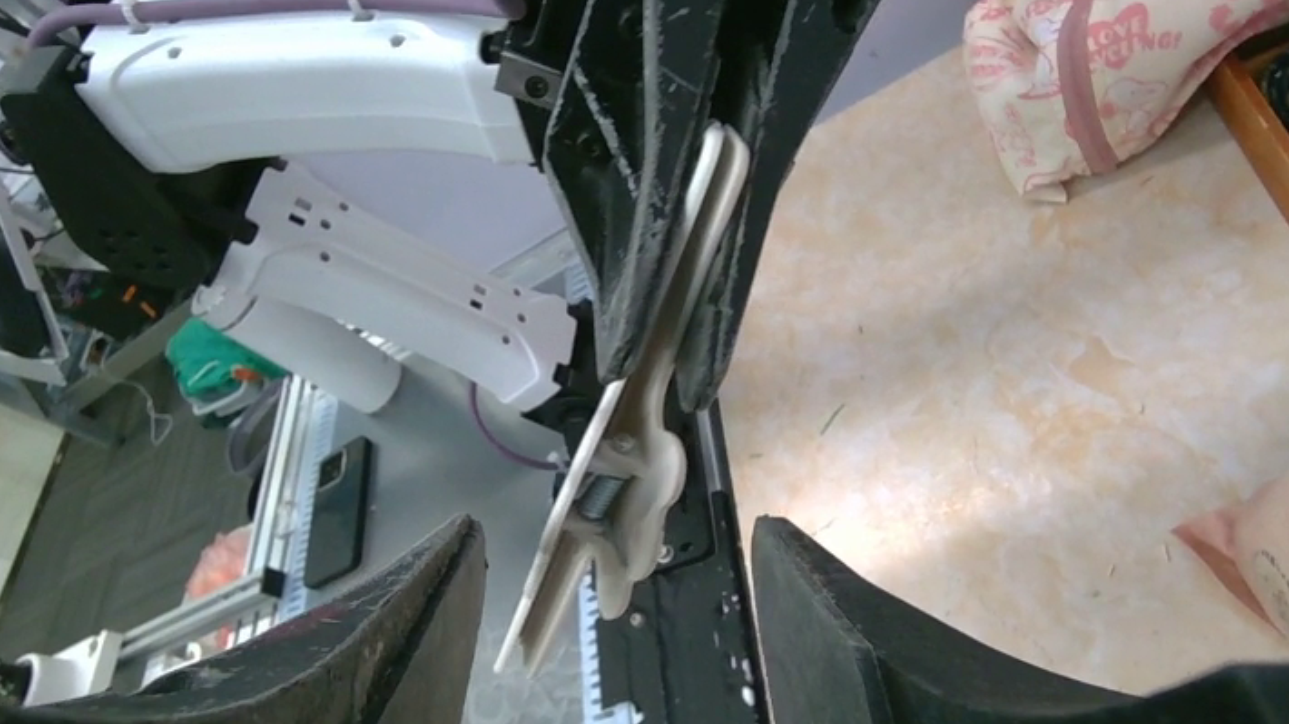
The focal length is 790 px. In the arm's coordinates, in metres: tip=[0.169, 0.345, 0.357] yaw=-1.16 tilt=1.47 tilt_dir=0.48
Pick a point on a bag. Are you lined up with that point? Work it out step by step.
Bag: at (1093, 53)
Where the gripper would land if lowered vertically: (650, 548)
Gap right in the image: about 0.159 m
Gap up in the image: about 0.347 m
Image right, in the arm's axes = (cos(yaw), sin(yaw)) = (cos(-1.16), sin(-1.16)) = (0.399, -0.917)
Image up, in the arm's axes = (-sin(yaw), cos(yaw)) = (0.917, 0.399)
Move = gap right * image right + gap up * image up = 0.159 * (0.399, -0.917) + 0.347 * (0.917, 0.399) = (0.382, -0.007) m
Target = tip + move = (0.169, 0.345) + (0.382, -0.007) = (0.551, 0.338) m
Length of the move = sqrt(0.382^2 + (-0.007)^2) = 0.382 m
Lined up (within 0.02 m)? 0.382 >= 0.02, so no
